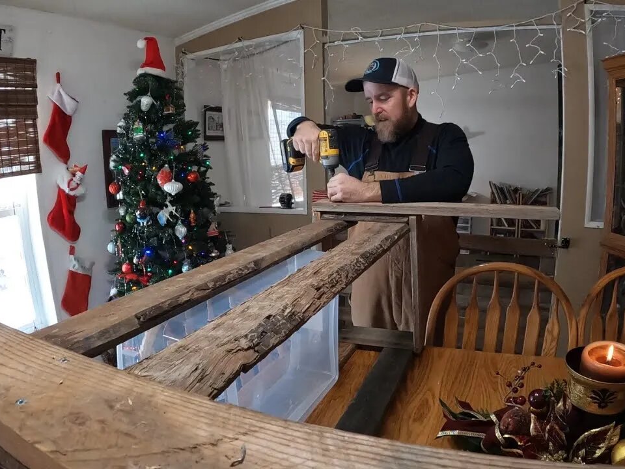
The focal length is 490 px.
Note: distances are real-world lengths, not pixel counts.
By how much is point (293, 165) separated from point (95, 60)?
2119 millimetres

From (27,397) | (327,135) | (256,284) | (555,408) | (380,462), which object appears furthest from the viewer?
(327,135)

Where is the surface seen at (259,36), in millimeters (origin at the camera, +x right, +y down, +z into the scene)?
(-384, -1437, 3582)

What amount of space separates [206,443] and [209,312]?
671mm

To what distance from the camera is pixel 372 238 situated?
104cm

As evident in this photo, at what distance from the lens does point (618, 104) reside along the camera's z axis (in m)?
2.54

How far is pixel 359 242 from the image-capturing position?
99 centimetres

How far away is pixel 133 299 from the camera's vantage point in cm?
66

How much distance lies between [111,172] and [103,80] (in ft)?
1.96

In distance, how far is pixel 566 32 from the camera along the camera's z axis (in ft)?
9.10

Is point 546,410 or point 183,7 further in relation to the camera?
point 183,7

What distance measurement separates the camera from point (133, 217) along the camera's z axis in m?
3.03

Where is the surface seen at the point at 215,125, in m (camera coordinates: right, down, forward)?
(-0.78, -0.88, 3.98)

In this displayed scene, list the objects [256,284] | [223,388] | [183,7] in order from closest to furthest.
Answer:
[223,388], [256,284], [183,7]

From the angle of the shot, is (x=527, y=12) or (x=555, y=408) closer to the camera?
(x=555, y=408)

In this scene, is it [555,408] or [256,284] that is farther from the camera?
[256,284]

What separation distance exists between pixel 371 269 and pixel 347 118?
412cm

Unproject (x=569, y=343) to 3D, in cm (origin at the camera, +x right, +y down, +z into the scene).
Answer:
(75, 32, 140)

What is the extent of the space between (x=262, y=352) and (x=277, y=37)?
3.36 m

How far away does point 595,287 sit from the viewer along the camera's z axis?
1.48 meters

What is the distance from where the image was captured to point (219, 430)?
31 centimetres

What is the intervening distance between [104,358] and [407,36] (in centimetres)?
258

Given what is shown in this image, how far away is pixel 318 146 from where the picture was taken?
167 centimetres
